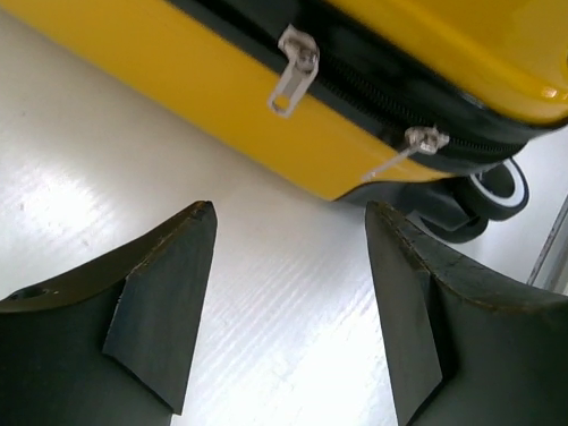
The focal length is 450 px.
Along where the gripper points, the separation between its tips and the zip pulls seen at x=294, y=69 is 0.045 m.
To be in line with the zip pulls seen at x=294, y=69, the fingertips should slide 0.002 m right.
